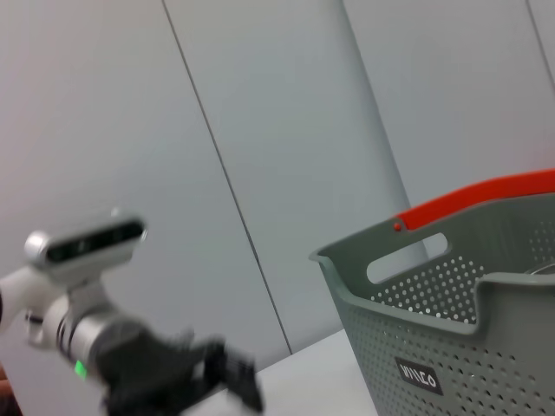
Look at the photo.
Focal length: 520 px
Prompt: Depth to point (354,347), please.
Options: 51.8 centimetres | 89.7 centimetres
Response: 51.8 centimetres

Prompt: What distance separates point (301,126) from the camera?
Options: 42.3 centimetres | 20.3 centimetres | 88.3 centimetres
Response: 88.3 centimetres

Prompt: Along the viewing direction, how far away is point (540,256)?
Options: 84.8 centimetres | 59.1 centimetres
Response: 59.1 centimetres

